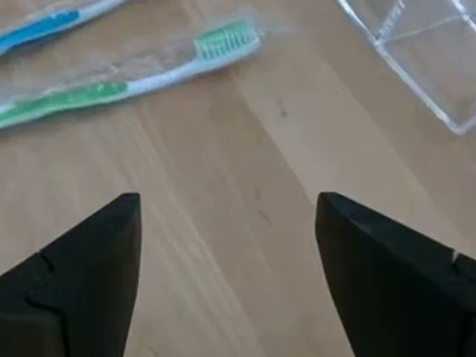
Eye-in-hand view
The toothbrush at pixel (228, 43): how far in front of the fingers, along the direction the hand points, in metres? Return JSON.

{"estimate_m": 0.126}

